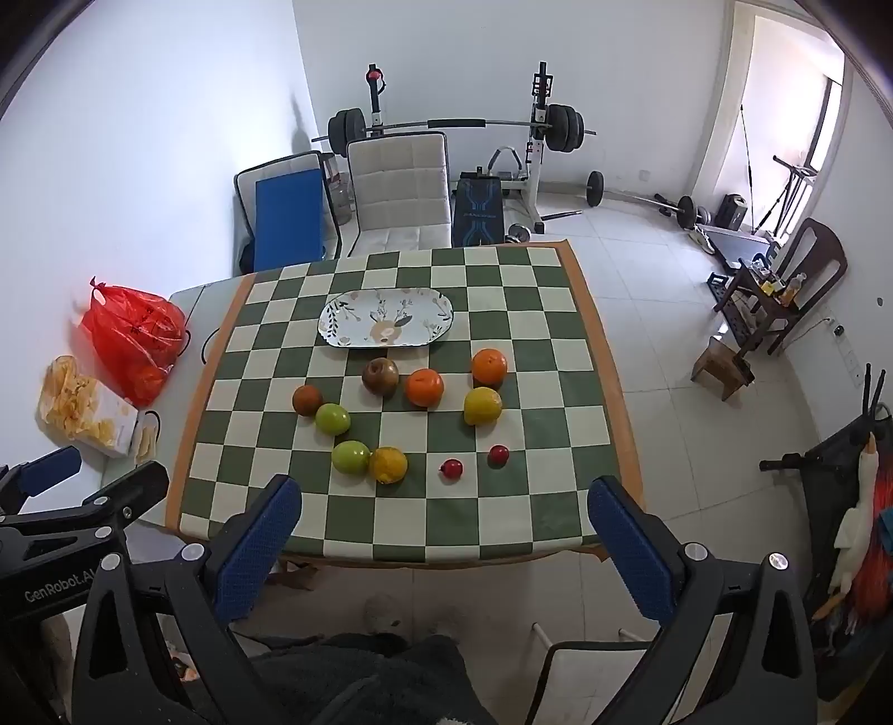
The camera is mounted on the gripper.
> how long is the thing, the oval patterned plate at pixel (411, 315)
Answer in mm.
Around 268mm, longest side.
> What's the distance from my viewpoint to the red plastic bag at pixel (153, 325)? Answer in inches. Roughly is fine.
Estimated at 23in.
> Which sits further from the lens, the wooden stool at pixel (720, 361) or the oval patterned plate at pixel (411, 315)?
The wooden stool is more distant.
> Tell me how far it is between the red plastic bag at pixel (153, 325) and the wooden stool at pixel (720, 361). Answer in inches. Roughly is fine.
About 80in apart.
